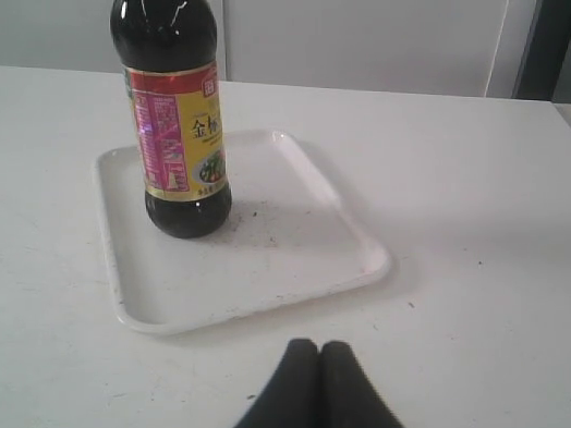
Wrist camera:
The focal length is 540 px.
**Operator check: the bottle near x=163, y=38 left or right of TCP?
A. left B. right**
A.

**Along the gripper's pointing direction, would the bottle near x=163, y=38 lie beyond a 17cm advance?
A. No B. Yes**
B.

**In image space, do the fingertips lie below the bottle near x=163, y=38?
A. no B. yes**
B.

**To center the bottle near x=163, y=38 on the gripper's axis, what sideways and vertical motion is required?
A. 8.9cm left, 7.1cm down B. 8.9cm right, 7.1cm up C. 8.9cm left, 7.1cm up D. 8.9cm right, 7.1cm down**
C.

